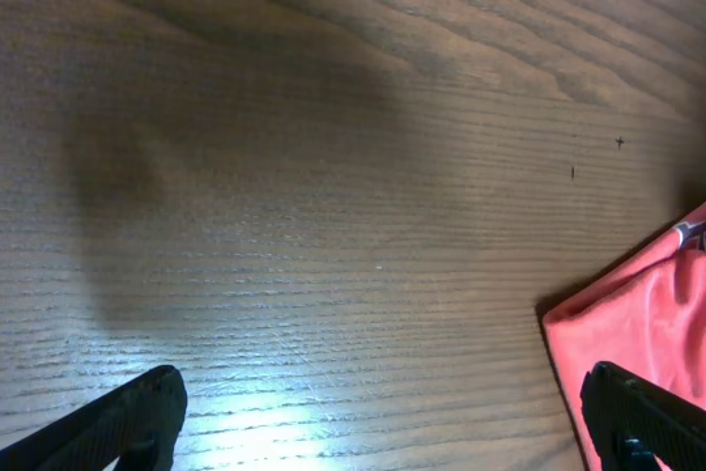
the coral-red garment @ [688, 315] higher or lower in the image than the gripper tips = higher
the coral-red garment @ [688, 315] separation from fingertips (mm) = 232
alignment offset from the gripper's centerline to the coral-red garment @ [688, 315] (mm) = right by 177; down by 77
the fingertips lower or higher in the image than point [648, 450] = higher
